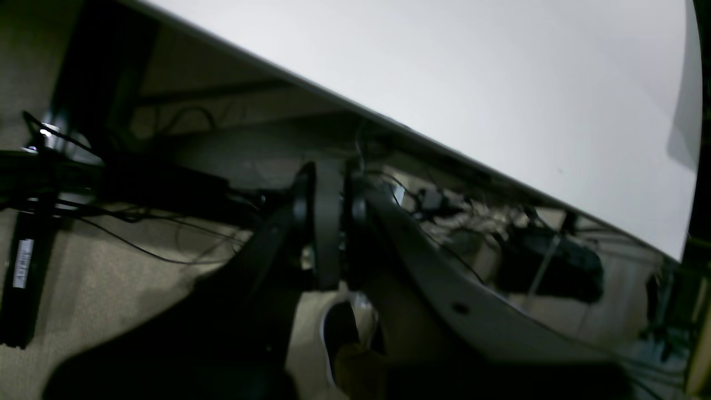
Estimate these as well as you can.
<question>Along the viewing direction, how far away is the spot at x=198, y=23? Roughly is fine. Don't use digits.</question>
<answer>Eight centimetres.</answer>
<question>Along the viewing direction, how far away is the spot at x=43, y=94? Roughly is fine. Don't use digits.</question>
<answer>Fifty-seven centimetres.</answer>
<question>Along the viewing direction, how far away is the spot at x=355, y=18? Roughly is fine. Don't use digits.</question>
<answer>Ten centimetres.</answer>
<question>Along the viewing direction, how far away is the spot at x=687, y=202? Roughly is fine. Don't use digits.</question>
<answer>Twenty-nine centimetres.</answer>
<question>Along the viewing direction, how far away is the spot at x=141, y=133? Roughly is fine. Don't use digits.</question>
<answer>Sixty-six centimetres.</answer>
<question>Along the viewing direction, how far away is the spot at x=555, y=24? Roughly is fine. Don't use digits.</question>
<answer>Fifteen centimetres.</answer>
